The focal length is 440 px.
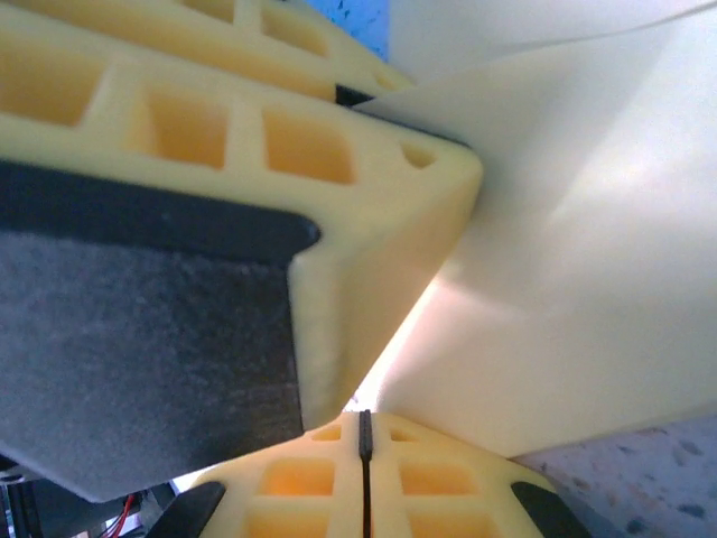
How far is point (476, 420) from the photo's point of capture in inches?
2.99

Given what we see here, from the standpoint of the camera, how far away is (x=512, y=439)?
0.071m

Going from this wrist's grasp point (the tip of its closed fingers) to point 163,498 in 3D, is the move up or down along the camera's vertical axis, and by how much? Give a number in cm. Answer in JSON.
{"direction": "down", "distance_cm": 10.9}

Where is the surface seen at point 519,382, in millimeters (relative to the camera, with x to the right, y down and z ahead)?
(25, 17, 68)

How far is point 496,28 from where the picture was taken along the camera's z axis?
61 mm

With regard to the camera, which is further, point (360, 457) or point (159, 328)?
point (360, 457)

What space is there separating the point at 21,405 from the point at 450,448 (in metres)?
0.059

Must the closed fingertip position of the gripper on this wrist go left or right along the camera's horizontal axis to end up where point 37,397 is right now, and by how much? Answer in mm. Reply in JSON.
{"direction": "left", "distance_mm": 29}

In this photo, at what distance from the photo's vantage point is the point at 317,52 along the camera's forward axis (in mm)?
64

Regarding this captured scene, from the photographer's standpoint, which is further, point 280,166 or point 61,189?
point 280,166

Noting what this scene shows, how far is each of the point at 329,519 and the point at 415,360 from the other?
0.121 ft

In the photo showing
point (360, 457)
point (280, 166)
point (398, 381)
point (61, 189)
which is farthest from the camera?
point (398, 381)

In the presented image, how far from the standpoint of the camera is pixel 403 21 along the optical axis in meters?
0.073

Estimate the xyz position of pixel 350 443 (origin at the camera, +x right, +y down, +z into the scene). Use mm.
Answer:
(-2, 29, 75)

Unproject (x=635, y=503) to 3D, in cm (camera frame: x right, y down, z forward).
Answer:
(3.6, 3.0, 5.7)

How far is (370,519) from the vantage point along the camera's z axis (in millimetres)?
60

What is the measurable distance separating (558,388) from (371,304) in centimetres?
3.8

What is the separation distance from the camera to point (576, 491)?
0.064 meters

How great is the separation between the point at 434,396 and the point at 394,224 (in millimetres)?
54

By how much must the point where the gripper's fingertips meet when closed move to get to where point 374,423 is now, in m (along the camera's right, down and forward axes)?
(0.001, -0.006, -0.011)

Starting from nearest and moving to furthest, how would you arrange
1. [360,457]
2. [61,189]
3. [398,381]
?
[61,189] → [360,457] → [398,381]

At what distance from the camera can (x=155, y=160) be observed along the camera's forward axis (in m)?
0.032

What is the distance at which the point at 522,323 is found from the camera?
66mm

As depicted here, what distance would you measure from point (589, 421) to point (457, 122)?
0.152ft

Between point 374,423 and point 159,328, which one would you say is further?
point 374,423

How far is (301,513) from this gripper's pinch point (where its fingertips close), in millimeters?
38
